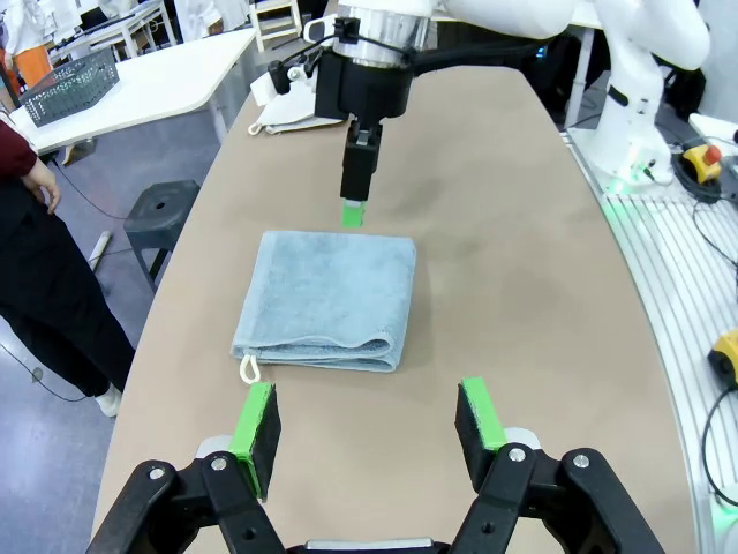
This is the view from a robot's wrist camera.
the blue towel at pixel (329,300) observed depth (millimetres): 453
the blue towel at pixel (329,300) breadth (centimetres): 17.9
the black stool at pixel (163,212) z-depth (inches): 52.7
